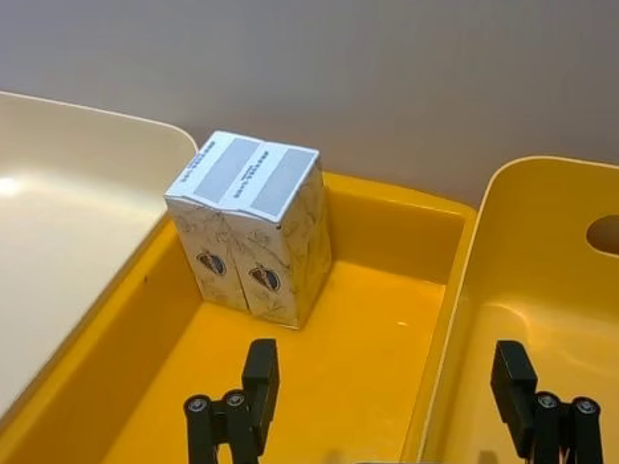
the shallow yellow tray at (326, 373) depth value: 32 cm
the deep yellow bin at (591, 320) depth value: 31 cm
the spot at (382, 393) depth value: 30 cm
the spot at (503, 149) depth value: 28 cm
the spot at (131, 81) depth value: 36 cm
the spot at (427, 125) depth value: 29 cm
